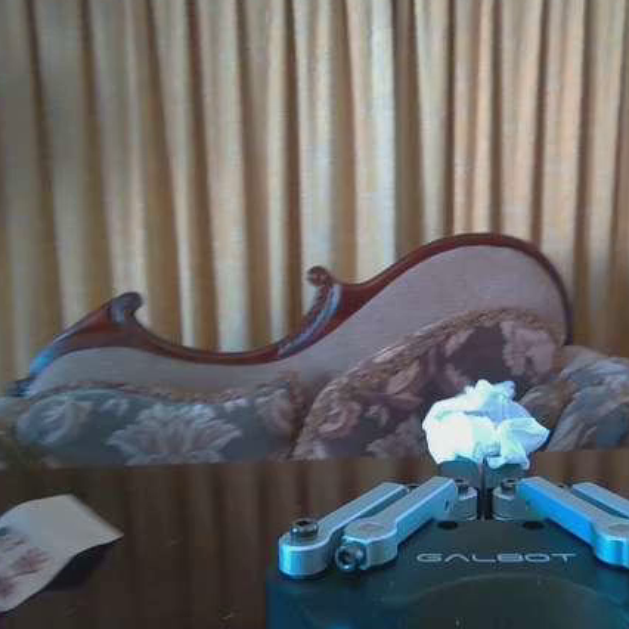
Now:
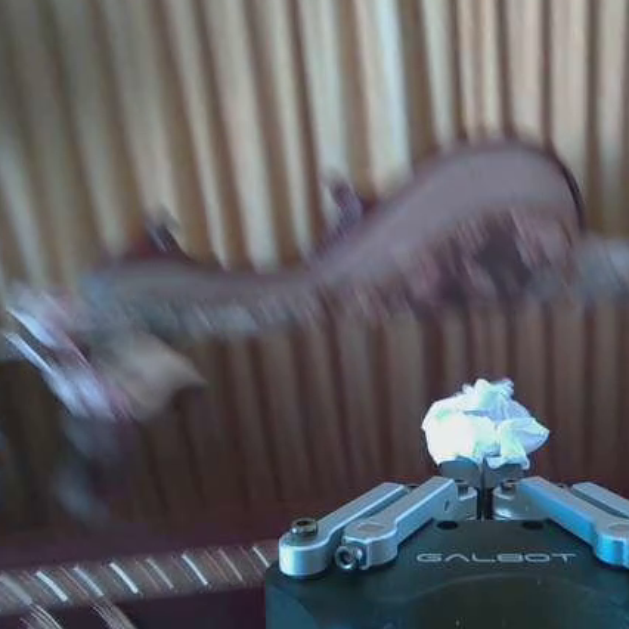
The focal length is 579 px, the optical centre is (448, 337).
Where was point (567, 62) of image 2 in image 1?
[558, 169]
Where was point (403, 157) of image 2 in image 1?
[390, 255]
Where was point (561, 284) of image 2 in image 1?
[551, 396]
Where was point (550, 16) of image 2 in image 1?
[542, 125]
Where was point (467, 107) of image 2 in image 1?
[457, 210]
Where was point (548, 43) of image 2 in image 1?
[539, 150]
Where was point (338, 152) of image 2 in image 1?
[324, 247]
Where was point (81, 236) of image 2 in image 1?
[43, 309]
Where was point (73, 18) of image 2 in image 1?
[66, 94]
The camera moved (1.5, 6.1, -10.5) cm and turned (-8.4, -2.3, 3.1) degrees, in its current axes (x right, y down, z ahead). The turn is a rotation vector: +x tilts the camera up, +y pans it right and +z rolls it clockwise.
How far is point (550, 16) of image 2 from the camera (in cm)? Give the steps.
Same point in image 1: (542, 125)
Lens distortion: small
With the camera's turn undone = (542, 125) rotated by (8.4, 2.3, -3.1) degrees = (559, 15)
Shift in x = 559 - 550 = 9 px, too small to triangulate
Estimated depth ≈ 229.1 cm
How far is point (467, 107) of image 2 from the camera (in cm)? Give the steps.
Same point in image 1: (457, 210)
Lens distortion: small
With the camera's turn undone = (457, 210) rotated by (8.4, 2.3, -3.1) degrees = (472, 116)
Shift in y = 116 - 107 = 9 px, too small to triangulate
Estimated depth ≈ 236.4 cm
